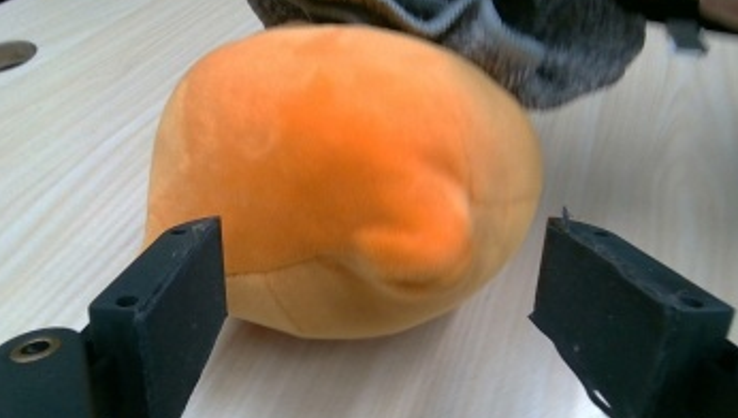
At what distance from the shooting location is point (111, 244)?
0.215 m

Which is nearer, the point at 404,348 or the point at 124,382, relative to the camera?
the point at 124,382

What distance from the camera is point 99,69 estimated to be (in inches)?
12.83

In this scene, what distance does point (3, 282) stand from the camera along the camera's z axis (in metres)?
0.198

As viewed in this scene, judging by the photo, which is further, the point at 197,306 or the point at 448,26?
the point at 448,26

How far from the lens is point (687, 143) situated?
0.906 feet

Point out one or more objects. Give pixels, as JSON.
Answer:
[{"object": "toy", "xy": [340, 182]}]

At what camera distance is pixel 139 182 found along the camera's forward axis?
24.4cm

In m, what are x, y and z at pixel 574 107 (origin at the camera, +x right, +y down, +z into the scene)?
(0.129, -0.064, 0.300)

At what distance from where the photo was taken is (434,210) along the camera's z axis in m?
0.121

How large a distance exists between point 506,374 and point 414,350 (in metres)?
0.035

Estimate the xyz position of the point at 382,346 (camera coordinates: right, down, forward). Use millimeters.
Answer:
(5, 55, 183)

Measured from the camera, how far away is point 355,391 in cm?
17.0

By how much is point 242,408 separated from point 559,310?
0.396 feet

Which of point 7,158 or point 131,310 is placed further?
point 7,158

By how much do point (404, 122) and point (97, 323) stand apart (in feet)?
0.272

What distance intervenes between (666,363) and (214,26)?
38.6cm

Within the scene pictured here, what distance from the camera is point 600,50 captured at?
16.8cm
